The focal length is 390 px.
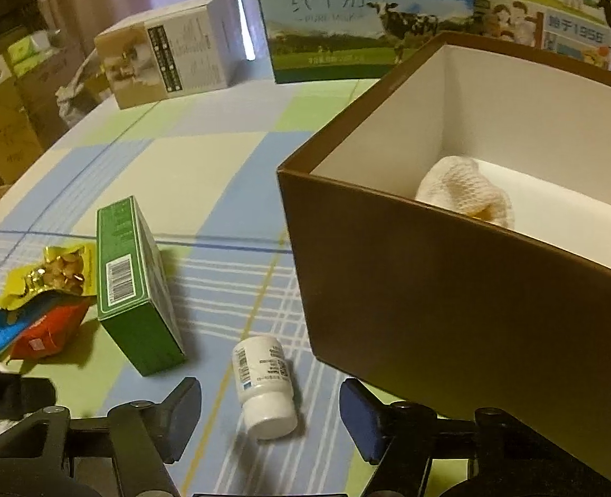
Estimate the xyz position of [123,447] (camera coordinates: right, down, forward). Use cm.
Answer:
(-3.7, 4.0, 6.7)

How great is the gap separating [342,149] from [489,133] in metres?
0.21

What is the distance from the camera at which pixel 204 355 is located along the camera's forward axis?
219 mm

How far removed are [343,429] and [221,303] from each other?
0.11m

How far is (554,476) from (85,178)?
48.1 centimetres

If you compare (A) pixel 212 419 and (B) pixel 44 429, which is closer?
(B) pixel 44 429

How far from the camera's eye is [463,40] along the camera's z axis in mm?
269

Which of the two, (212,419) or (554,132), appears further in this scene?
(554,132)

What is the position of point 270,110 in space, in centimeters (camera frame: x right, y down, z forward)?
(-3.9, -16.7, 45.4)

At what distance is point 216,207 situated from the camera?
1.064 ft

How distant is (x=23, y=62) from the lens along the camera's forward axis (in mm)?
1047

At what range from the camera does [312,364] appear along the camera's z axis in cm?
20.8

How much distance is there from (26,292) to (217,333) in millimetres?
170

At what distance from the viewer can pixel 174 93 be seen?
0.53 metres

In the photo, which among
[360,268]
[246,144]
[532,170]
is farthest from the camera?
[246,144]

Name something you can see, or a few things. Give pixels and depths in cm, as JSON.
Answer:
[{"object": "brown bin", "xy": [455, 307], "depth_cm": 12.4}, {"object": "white bottle", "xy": [265, 386], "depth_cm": 17.4}, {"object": "smaller beige carton", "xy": [166, 54], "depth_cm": 48.8}, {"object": "bench stand milk cartons", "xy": [361, 6], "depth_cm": 42.6}]

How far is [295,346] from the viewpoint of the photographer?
21.8 centimetres

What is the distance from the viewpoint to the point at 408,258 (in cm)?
12.3
